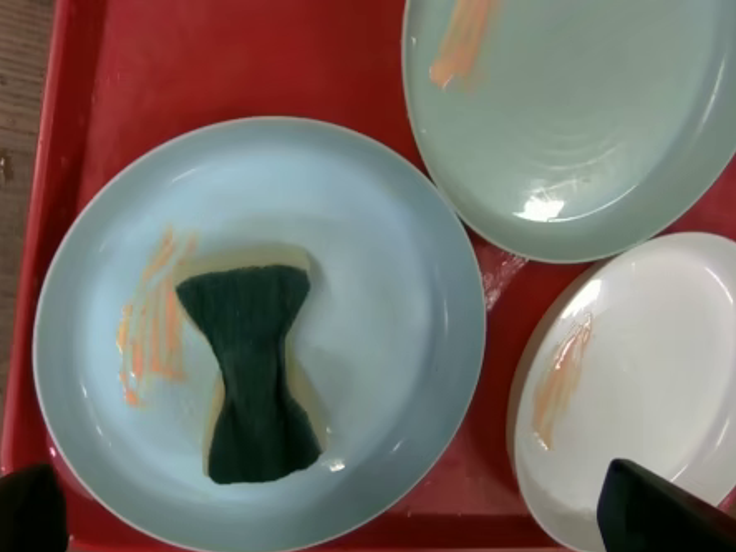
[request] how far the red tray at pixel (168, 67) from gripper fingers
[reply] 17.3 cm
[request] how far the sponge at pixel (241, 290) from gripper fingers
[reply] 11.9 cm
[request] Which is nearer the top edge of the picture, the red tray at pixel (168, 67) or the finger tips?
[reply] the red tray at pixel (168, 67)
